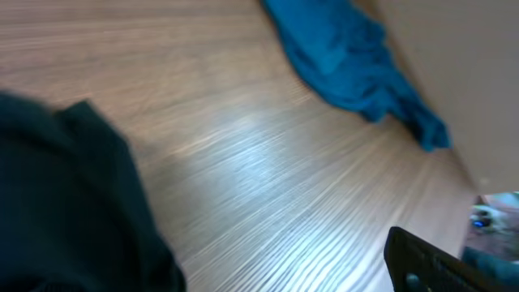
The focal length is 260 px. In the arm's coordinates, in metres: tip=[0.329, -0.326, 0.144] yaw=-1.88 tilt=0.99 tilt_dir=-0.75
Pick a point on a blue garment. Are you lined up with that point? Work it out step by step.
Blue garment: at (337, 53)
Spot straight below the gripper: (156, 248)
Gap right in the picture: about 0.232 m
Gap up in the picture: about 0.301 m
Picture right, in the arm's axes = (cos(yaw), sin(yaw)) = (cos(-1.88), sin(-1.88)) = (-0.304, -0.953)
Picture up, in the arm's axes = (-sin(yaw), cos(yaw)) = (0.953, -0.304)
Move = gap right * picture right + gap up * picture up = 0.232 * (-0.304, -0.953) + 0.301 * (0.953, -0.304) = (0.216, -0.313) m
Target = tip + move = (0.329, -0.326) + (0.216, -0.313) = (0.545, -0.639) m
Length of the move = sqrt(0.216^2 + (-0.313)^2) = 0.380 m
Lined up (within 0.02 m)? 0.380 >= 0.02, so no
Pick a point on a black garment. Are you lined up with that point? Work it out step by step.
Black garment: at (69, 182)
Spot straight below the gripper: (156, 248)
Gap right in the picture: about -0.070 m
Gap up in the picture: about 0.045 m
Picture right, in the arm's axes = (cos(yaw), sin(yaw)) = (cos(-1.88), sin(-1.88)) = (-0.304, -0.953)
Picture up, in the arm's axes = (-sin(yaw), cos(yaw)) = (0.953, -0.304)
Move = gap right * picture right + gap up * picture up = -0.070 * (-0.304, -0.953) + 0.045 * (0.953, -0.304) = (0.064, 0.053) m
Target = tip + move = (0.329, -0.326) + (0.064, 0.053) = (0.393, -0.273) m
Length of the move = sqrt(0.064^2 + 0.053^2) = 0.083 m
Lined up (within 0.02 m)? 0.083 >= 0.02, so no
